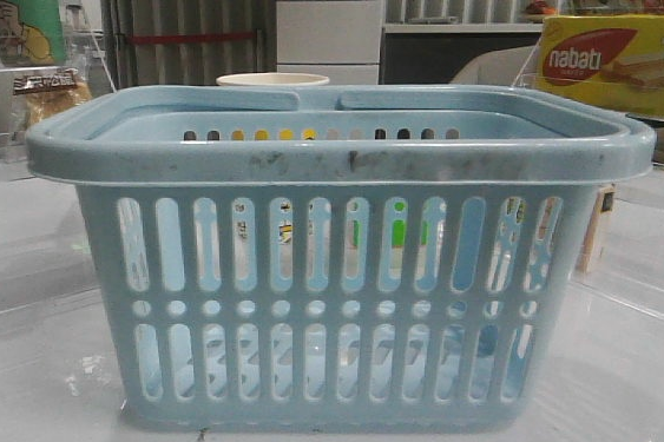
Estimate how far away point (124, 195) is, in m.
0.286
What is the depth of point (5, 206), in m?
0.786
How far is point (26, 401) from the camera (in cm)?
38.8
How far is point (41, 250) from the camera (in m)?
0.638
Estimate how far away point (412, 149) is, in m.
0.257
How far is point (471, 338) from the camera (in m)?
0.322
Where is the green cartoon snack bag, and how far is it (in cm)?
(27, 32), 58.7 cm
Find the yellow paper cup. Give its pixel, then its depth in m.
(245, 79), 0.669 m
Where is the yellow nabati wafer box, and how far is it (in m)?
(618, 61), 0.586 m
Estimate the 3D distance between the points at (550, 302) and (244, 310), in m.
0.166
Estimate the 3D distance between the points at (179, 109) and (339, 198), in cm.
23.3
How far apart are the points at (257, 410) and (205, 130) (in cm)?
23.6
